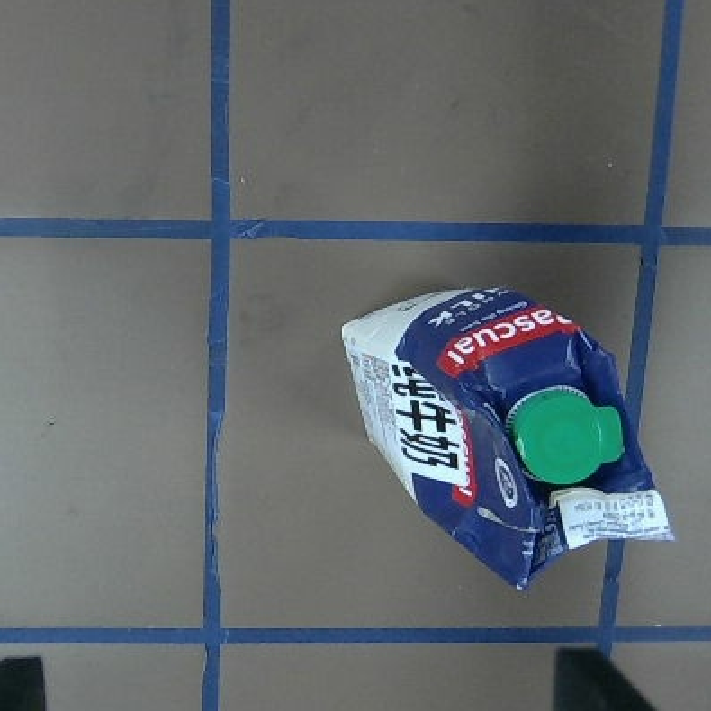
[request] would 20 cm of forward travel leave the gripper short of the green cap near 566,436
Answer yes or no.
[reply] No
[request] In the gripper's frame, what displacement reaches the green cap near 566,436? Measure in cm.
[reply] Move 10.0 cm to the right, 2.1 cm up and 12.5 cm forward.
